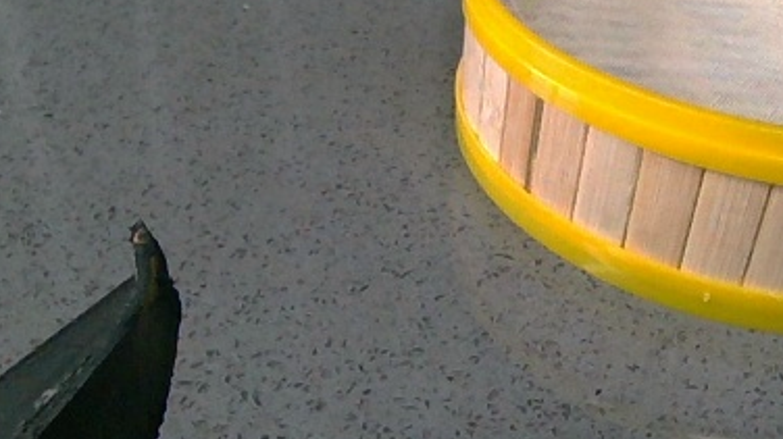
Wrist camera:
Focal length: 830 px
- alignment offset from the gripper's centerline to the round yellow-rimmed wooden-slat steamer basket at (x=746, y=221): right: 74 millimetres / down: 68 millimetres
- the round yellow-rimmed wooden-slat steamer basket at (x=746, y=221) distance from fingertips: 145 millimetres
